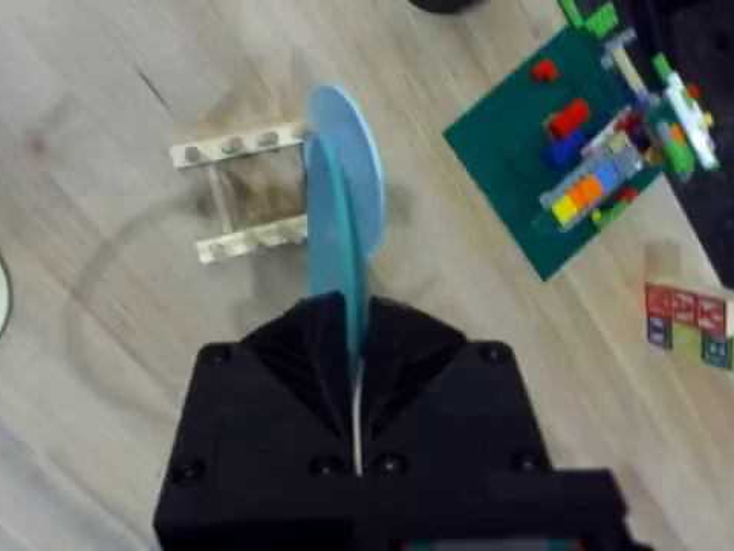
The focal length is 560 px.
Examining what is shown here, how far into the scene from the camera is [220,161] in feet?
1.313

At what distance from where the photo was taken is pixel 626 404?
55.2 cm

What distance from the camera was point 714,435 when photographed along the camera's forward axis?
0.595 meters

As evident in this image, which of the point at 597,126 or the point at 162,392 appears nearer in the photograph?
the point at 162,392

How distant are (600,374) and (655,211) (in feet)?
0.524

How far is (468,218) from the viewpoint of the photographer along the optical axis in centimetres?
46.9

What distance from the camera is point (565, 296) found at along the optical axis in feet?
1.675

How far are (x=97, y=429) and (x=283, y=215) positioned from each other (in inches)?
8.23

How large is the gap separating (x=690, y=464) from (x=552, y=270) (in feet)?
0.912

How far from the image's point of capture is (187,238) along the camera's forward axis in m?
0.404

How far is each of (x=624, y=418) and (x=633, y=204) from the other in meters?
0.208

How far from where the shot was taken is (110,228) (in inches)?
15.24

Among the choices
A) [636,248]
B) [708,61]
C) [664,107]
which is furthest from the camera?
[708,61]

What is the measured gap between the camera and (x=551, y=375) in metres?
0.520

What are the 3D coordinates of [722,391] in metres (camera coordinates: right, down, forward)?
(0.366, 0.119, 0.588)

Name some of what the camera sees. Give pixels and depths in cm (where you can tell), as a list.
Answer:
- dish rack [245,196]: 41.1 cm
- teal plate [344,199]

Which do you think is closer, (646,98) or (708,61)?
(646,98)

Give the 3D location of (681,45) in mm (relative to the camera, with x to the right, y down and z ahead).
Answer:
(871, -640, 1566)
